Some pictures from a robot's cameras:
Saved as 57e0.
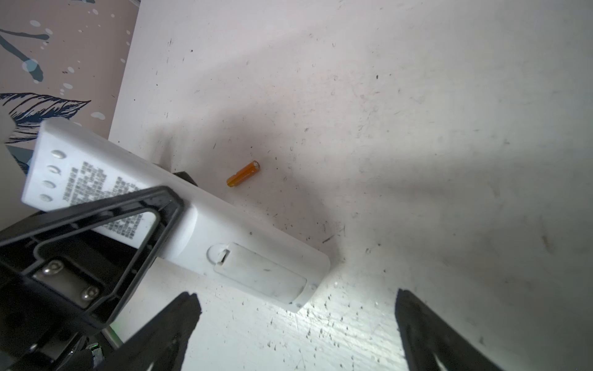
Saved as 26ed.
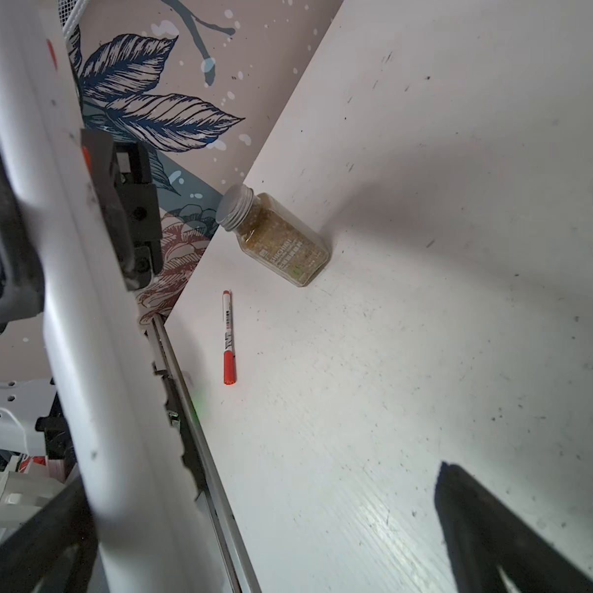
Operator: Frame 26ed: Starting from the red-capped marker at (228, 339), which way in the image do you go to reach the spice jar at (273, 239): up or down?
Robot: up
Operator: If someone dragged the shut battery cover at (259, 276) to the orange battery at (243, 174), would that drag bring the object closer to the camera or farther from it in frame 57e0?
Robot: farther
